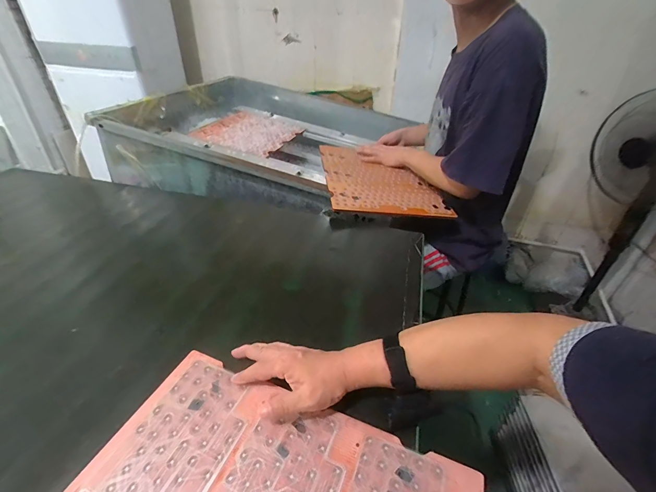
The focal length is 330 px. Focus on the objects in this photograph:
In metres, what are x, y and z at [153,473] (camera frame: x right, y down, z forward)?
(-0.178, 0.233, 0.336)

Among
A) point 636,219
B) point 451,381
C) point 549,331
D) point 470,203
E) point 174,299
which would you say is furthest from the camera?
point 636,219

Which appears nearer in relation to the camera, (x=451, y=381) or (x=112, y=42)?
(x=451, y=381)

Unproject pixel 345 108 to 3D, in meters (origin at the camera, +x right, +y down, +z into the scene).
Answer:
(0.075, -0.589, 1.410)

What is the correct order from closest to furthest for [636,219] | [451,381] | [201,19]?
[451,381] → [636,219] → [201,19]

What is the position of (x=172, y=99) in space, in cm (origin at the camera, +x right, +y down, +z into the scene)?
(-59.2, -55.6, 125.0)

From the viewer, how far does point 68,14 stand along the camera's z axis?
1.219 meters

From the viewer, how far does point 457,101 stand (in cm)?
72.3

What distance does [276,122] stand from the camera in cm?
134.9

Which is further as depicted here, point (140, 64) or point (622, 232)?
point (140, 64)

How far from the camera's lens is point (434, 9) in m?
1.158

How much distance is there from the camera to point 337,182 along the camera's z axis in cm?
83.9

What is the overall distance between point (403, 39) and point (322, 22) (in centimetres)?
36.0

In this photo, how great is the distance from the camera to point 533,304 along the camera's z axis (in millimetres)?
1496

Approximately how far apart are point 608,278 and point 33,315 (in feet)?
5.485

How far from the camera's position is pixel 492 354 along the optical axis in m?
0.335

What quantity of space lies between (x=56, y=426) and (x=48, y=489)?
0.069 m

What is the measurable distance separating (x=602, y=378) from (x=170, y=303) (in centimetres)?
54.9

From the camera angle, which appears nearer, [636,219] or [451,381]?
[451,381]

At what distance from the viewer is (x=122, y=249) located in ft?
2.099

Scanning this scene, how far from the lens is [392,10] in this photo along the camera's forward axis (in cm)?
124.7

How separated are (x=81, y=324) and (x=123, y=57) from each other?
1193 mm
